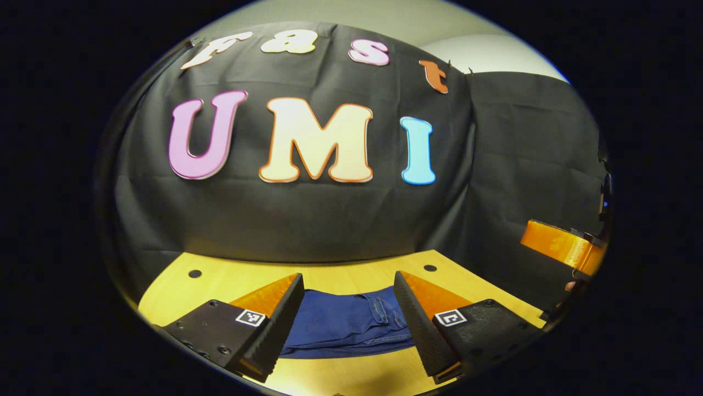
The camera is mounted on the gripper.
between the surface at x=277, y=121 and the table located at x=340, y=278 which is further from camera The table located at x=340, y=278.
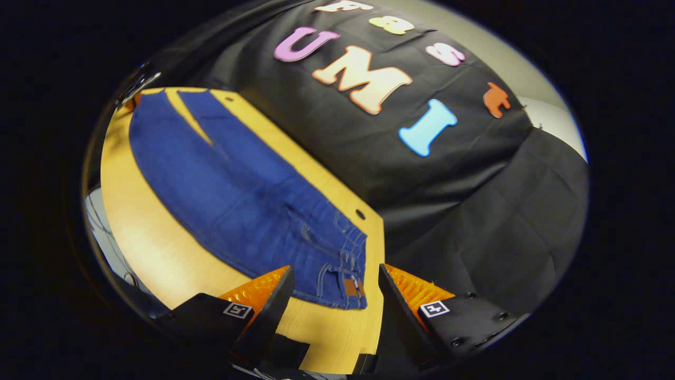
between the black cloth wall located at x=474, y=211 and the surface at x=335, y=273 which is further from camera The black cloth wall located at x=474, y=211.
